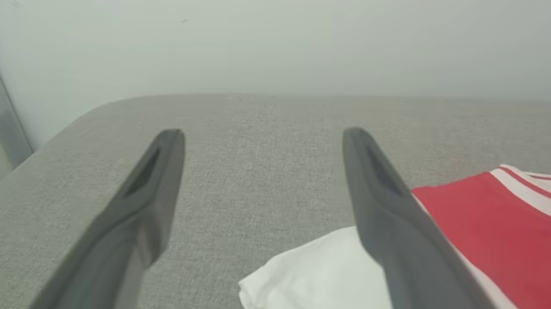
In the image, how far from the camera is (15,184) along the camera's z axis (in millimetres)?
380

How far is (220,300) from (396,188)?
0.192 m

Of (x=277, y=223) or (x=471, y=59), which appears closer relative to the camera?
(x=277, y=223)

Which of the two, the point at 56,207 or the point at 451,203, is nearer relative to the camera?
the point at 451,203

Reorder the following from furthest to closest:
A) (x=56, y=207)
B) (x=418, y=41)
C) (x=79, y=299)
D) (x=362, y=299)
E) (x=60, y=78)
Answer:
(x=60, y=78)
(x=418, y=41)
(x=56, y=207)
(x=362, y=299)
(x=79, y=299)

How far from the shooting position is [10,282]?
10.92 inches

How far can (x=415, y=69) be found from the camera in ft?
1.923

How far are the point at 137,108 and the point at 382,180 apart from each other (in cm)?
44.1

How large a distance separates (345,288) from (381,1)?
42.5 cm

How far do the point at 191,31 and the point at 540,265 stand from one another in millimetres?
545

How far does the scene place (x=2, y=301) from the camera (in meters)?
0.266

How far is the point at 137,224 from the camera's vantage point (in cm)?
7.7

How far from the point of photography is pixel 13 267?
0.288 metres

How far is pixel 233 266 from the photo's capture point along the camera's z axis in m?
0.267

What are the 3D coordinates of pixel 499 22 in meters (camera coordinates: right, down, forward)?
(0.303, -0.179, 0.524)

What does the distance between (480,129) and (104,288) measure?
0.377 metres

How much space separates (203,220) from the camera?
302 mm

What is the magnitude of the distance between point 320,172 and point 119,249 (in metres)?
0.271

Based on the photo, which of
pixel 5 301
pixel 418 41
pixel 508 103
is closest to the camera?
pixel 5 301

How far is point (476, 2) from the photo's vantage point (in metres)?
0.514

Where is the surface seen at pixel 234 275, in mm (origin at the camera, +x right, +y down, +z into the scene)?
(-26, 76, 261)

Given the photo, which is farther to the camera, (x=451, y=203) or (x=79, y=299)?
(x=451, y=203)

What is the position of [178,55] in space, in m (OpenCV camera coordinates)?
(-0.163, -0.163, 0.653)
